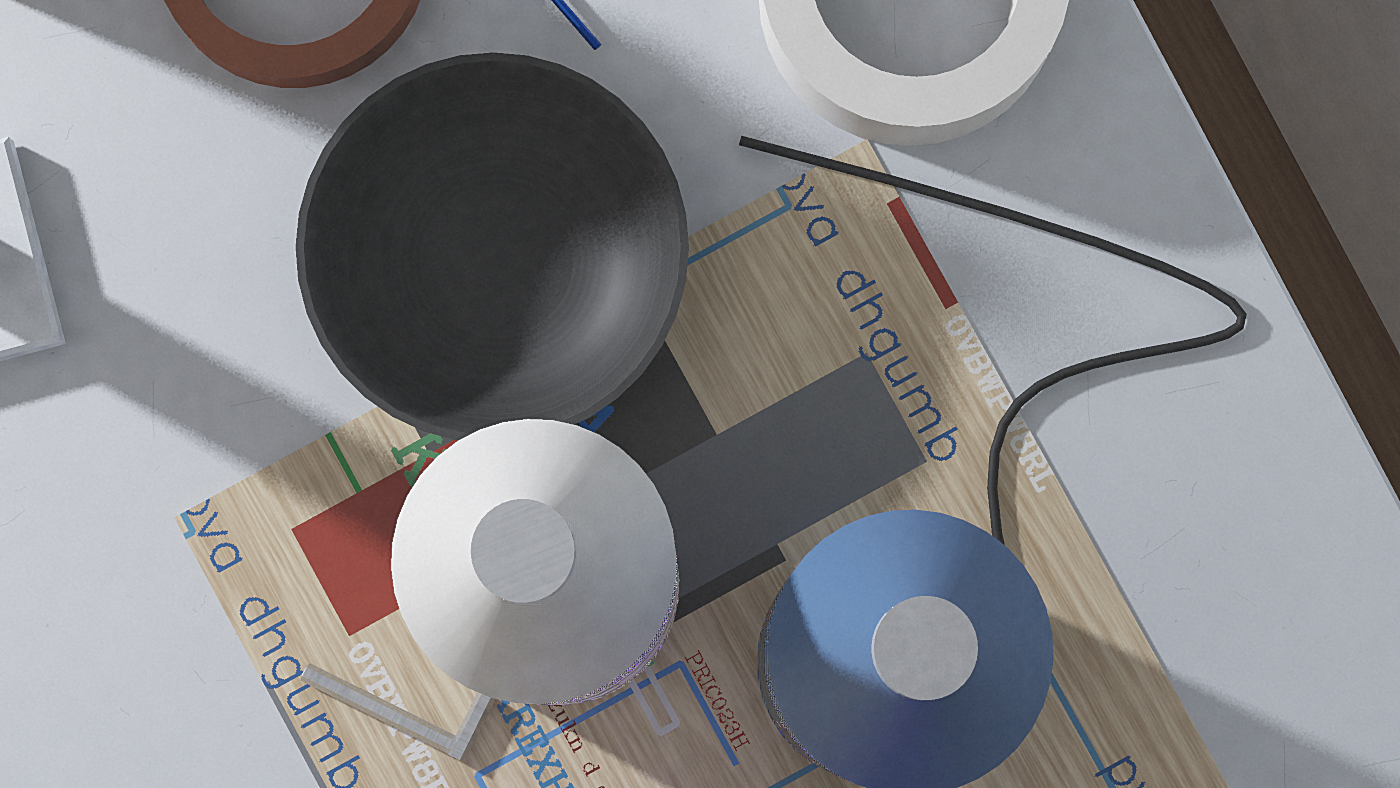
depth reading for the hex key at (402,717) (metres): 1.43
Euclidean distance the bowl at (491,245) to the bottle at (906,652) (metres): 0.37
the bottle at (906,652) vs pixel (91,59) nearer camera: bottle at (906,652)
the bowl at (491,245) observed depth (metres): 1.44
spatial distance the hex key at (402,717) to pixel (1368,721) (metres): 0.35
